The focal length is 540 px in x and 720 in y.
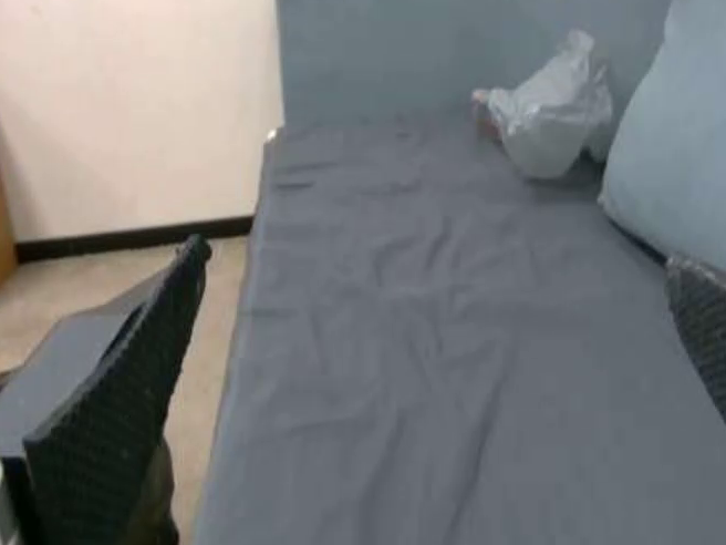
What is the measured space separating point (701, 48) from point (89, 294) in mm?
1412

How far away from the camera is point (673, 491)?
0.351 m

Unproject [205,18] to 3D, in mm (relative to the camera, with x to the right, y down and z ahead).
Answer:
(-427, -521, 1513)

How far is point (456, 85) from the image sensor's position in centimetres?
144.1

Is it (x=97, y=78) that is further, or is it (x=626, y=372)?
(x=97, y=78)

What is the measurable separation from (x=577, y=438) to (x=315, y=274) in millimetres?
342

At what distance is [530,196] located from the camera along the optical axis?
84.3 cm

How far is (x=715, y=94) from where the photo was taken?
1.892ft

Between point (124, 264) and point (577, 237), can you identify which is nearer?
point (577, 237)

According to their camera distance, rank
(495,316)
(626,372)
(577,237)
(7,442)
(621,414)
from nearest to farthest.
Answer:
(7,442) < (621,414) < (626,372) < (495,316) < (577,237)

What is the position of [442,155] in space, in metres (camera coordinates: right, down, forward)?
(0.159, -0.172, 1.062)

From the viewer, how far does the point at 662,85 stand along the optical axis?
672mm

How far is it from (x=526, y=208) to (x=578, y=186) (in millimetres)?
137

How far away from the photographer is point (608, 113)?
78.5 centimetres

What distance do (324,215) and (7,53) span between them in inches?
46.21

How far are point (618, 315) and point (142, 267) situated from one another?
1360mm

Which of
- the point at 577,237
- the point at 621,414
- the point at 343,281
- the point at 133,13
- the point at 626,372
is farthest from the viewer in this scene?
the point at 133,13

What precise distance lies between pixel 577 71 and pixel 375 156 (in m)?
0.405

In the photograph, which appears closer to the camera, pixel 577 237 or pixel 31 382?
pixel 31 382

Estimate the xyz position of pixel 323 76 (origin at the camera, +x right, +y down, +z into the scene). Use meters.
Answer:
(-0.099, -0.384, 1.434)

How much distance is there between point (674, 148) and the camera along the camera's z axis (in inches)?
24.23

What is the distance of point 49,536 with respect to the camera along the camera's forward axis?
0.077 m

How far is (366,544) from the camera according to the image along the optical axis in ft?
1.099
